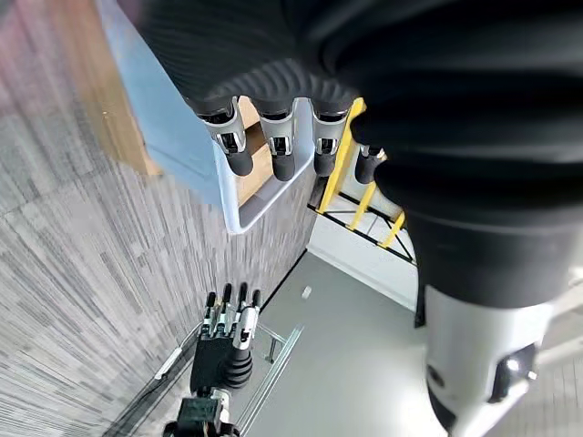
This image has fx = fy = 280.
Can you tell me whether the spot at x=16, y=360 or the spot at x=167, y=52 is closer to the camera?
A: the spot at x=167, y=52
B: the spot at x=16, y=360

A

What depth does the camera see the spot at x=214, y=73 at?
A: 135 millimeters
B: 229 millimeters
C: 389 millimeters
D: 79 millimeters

D

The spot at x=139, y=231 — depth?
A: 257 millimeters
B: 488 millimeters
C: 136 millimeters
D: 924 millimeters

D

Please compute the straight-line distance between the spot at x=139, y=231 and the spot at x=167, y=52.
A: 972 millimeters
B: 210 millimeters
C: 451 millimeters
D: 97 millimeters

A

